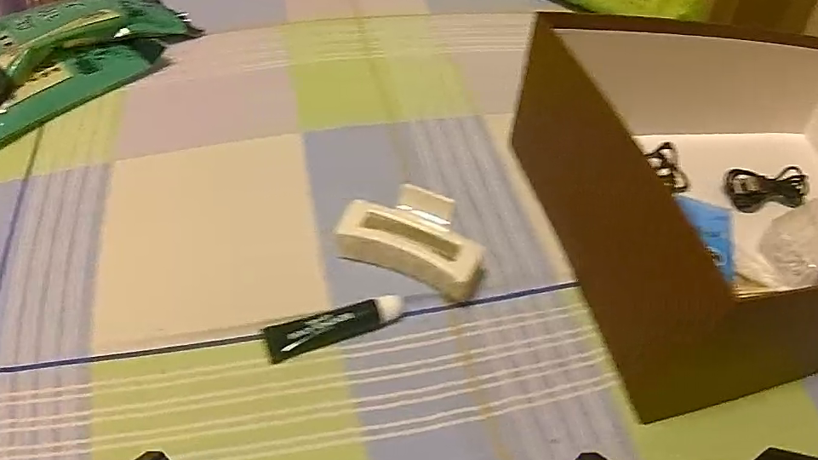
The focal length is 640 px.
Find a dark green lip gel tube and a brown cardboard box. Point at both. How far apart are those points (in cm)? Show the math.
Dark green lip gel tube: pixel (292, 337), depth ≈ 36.0 cm
Brown cardboard box: pixel (689, 345), depth ≈ 28.1 cm
Gap across the image ≈ 20.0 cm
Depth gap = 36.0 - 28.1 = 7.9 cm
Distance = √(gap across the image² + depth gap²) = √(20.0² + 7.9²) = 21.5 cm
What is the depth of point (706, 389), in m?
0.317
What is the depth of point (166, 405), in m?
0.333
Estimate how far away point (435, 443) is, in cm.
32.9
